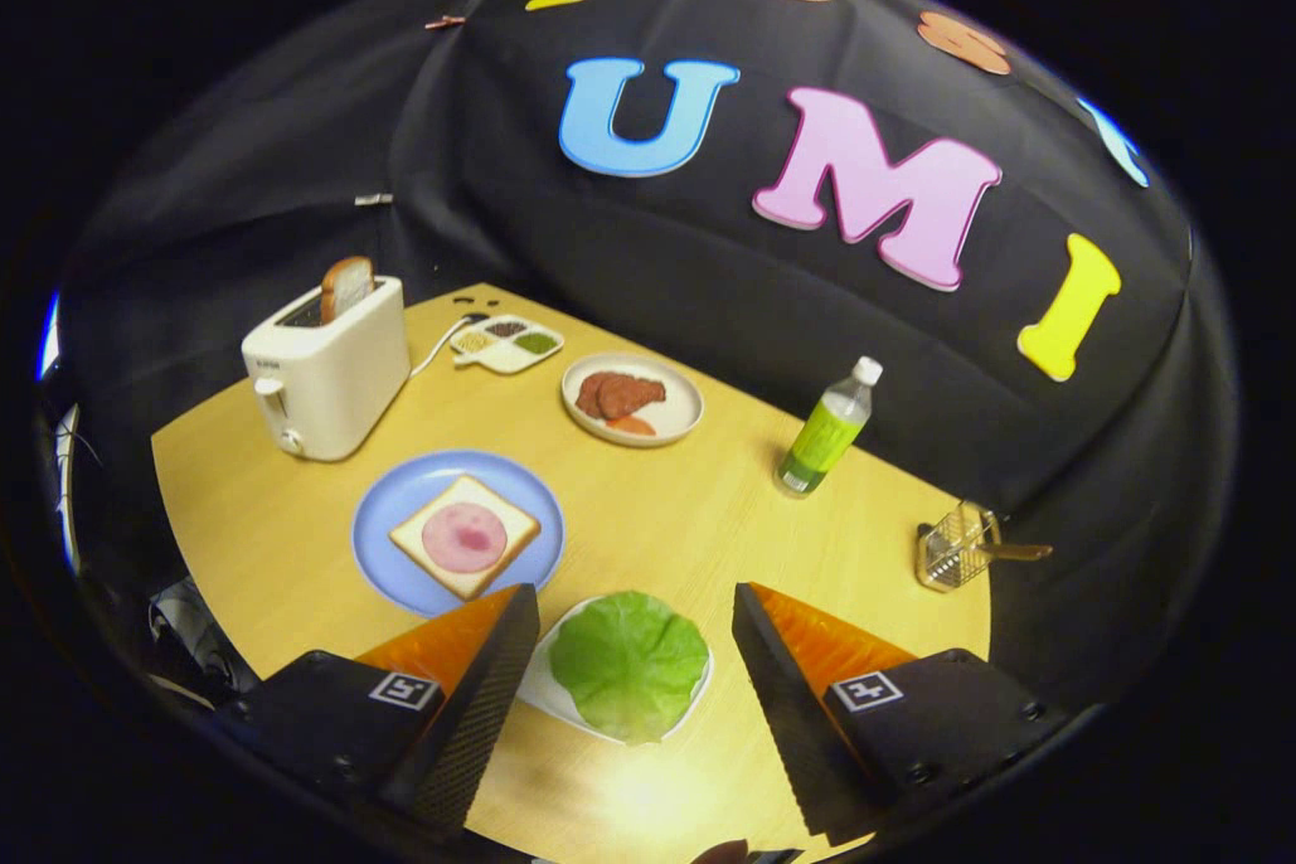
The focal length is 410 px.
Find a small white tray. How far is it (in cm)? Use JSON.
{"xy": [540, 693], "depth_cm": 24.4}
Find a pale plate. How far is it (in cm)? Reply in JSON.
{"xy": [678, 426], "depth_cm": 54.6}
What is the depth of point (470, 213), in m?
0.792
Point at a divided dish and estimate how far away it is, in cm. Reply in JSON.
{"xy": [509, 341], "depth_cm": 62.0}
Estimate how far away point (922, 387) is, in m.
0.573
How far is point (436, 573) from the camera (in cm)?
28.8
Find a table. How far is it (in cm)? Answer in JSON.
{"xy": [688, 524], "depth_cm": 42.4}
